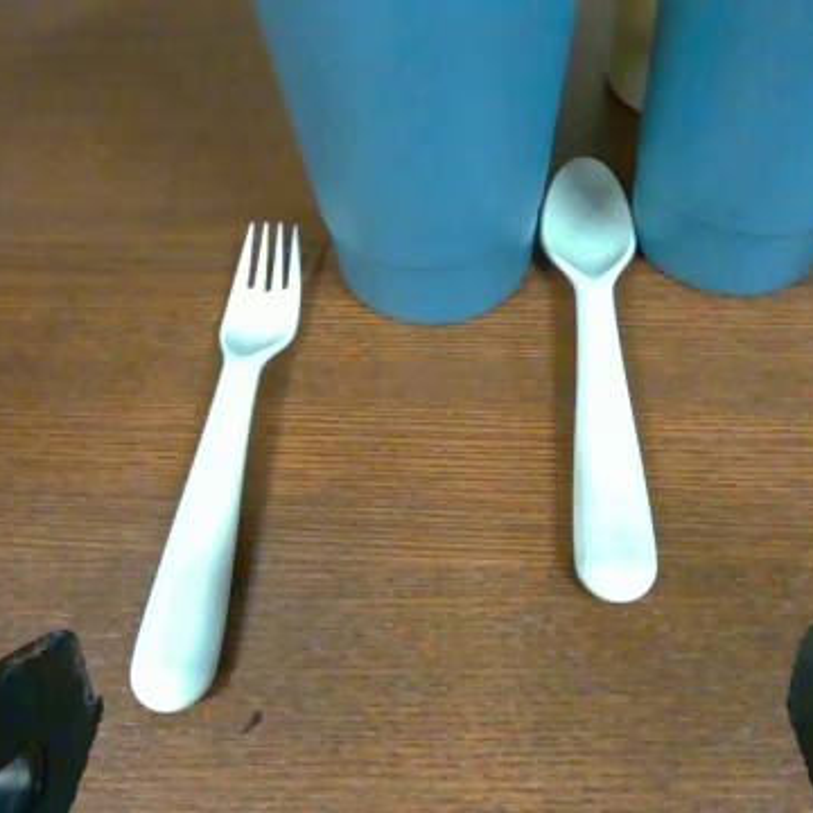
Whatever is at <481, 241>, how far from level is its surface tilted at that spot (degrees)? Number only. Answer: 88
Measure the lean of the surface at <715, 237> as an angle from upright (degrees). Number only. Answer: 2
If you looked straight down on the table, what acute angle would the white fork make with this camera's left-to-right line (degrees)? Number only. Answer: 85
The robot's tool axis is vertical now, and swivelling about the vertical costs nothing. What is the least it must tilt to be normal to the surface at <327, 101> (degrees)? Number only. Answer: 87
